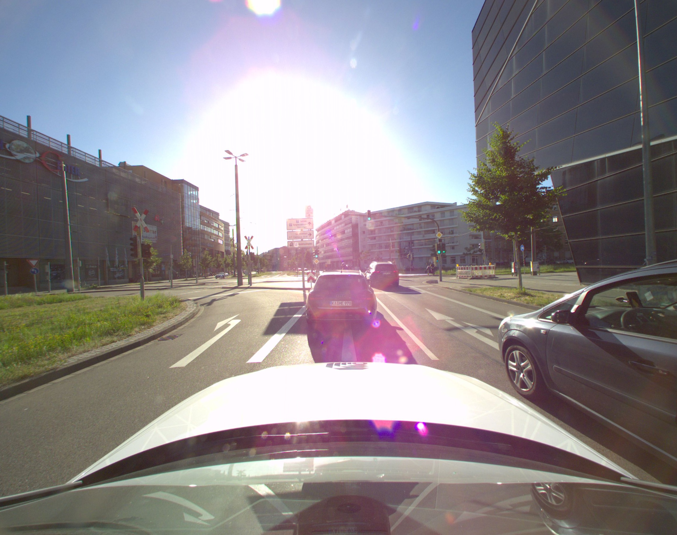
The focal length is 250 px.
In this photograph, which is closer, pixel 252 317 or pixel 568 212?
pixel 252 317

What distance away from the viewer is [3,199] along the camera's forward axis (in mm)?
34149

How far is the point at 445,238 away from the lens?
79.3m

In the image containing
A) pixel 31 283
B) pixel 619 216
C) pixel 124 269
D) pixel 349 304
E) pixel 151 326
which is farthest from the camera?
pixel 124 269

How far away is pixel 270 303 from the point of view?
11.1 metres

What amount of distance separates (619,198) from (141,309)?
20.4m

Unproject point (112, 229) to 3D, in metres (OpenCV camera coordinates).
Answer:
(-45.59, -7.17, 50.16)

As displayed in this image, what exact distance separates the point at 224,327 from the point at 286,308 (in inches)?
105

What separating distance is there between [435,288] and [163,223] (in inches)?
2774

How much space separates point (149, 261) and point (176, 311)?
155 feet

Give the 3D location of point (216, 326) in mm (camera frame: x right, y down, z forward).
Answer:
(-3593, 1676, 7170)

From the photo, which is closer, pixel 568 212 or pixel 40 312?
pixel 40 312

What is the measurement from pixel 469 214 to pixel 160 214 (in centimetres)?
7548

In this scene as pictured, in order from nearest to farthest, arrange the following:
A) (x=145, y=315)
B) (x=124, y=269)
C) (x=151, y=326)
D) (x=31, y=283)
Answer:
1. (x=151, y=326)
2. (x=145, y=315)
3. (x=31, y=283)
4. (x=124, y=269)

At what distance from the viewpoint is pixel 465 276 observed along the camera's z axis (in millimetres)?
22168

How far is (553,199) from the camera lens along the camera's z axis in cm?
1037

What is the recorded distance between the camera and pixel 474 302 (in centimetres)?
1007

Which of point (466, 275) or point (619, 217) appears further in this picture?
point (466, 275)

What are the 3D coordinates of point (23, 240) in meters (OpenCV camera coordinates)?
(-45.33, -3.57, 35.89)

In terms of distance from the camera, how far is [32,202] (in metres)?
37.2

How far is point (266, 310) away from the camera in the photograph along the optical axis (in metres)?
9.23

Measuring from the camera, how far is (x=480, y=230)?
39.4 ft

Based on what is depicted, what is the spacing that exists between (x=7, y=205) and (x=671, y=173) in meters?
62.8
